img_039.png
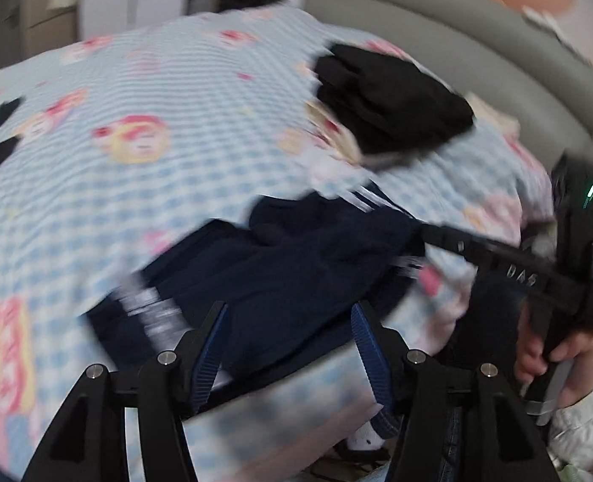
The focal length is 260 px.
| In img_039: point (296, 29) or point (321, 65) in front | Point (321, 65) |
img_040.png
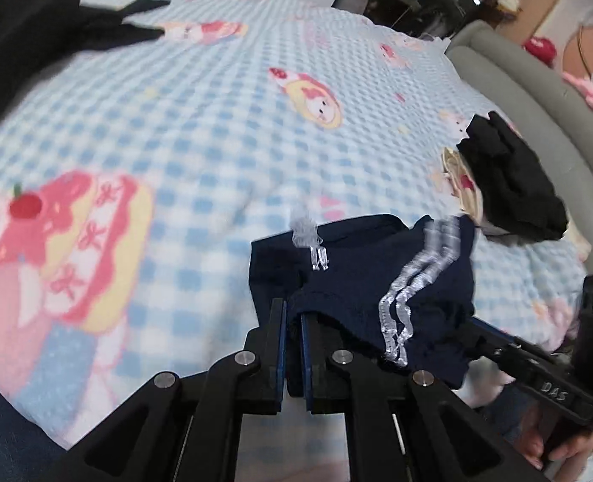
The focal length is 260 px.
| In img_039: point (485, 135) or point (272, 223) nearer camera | Point (272, 223) |
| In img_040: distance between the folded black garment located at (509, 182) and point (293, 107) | 35.1 centimetres |
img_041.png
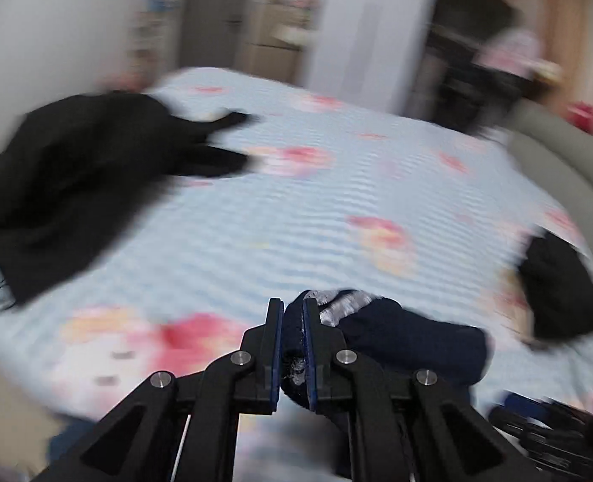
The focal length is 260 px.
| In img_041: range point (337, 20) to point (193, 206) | 191.1 centimetres |
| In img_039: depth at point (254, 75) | 49.8 centimetres |
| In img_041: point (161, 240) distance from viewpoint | 30.5 centimetres |
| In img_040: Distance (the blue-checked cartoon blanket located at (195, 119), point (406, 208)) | 25.4 centimetres |
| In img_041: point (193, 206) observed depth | 37.1 centimetres |
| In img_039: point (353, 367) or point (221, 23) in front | Point (353, 367) |
